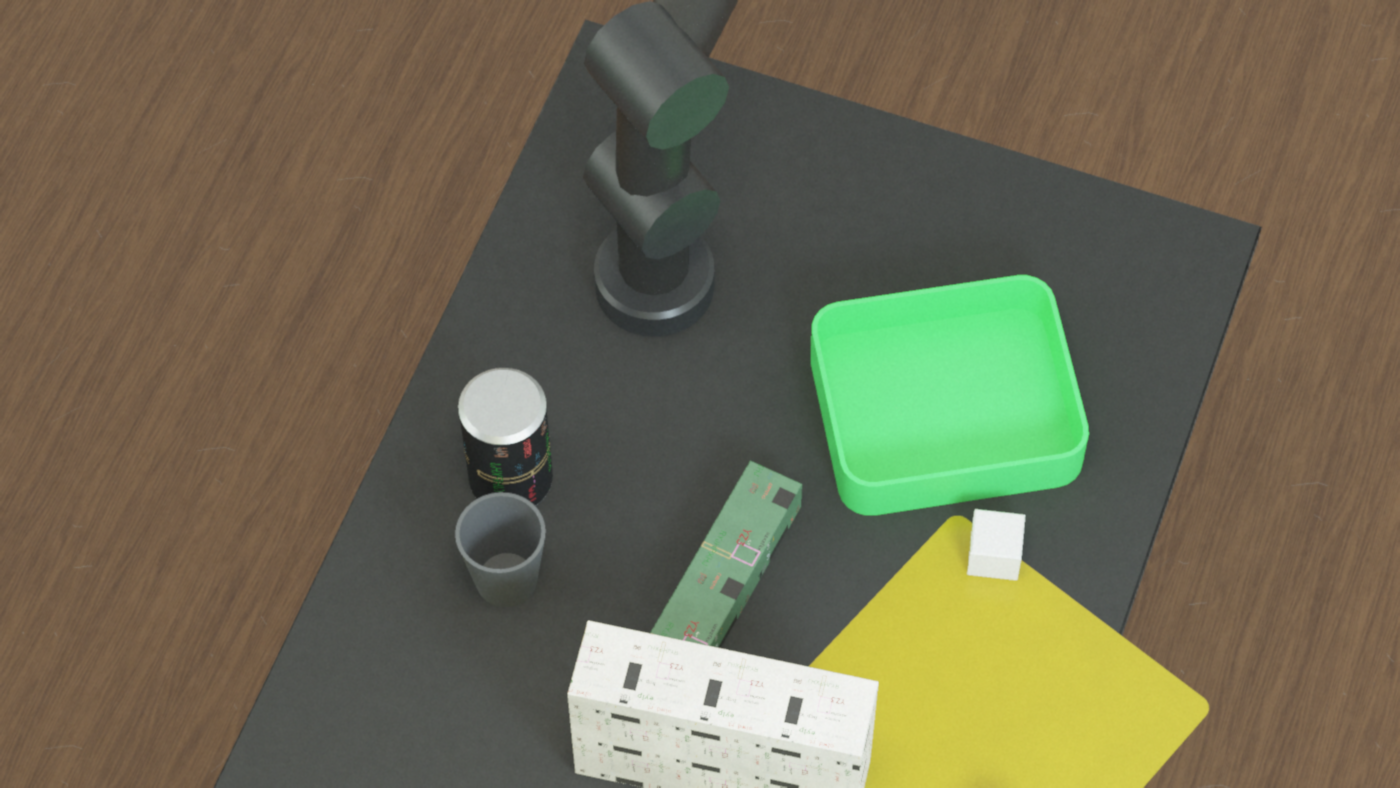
The span of the cup from edge to edge is 0.06 meters.
The tray is approximately 0.20 meters in width.
A string stretched from the box at <731, 558> to the tray at <947, 395> would measure 0.24 meters.
The tray is at a depth of 2.57 meters.
